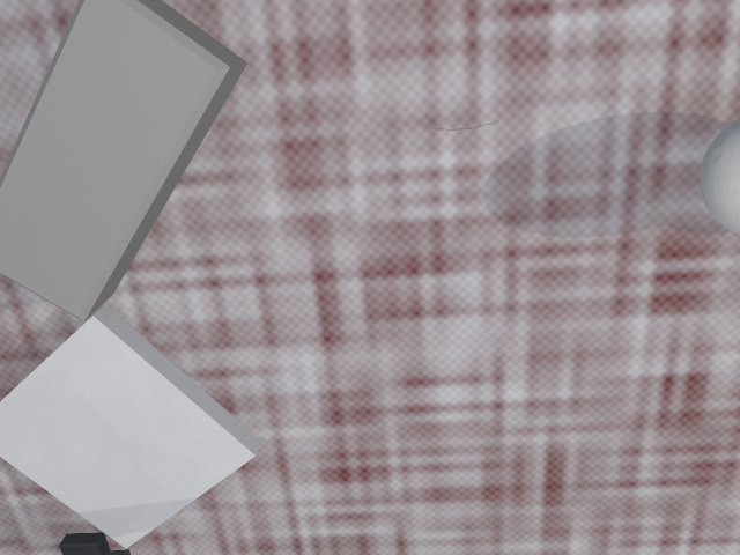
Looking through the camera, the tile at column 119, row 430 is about 0.151 m away.
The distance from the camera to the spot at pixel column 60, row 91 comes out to 0.106 m.
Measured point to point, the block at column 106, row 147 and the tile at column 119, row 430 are 0.080 m apart.
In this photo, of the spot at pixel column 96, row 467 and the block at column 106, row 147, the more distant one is the spot at pixel column 96, row 467.
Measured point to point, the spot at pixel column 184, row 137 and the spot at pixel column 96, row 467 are 0.101 m apart.
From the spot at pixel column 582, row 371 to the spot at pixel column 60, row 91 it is 0.133 m.
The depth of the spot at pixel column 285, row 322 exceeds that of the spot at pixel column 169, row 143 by 0.034 m.
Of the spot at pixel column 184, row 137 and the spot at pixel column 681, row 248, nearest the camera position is the spot at pixel column 184, row 137.
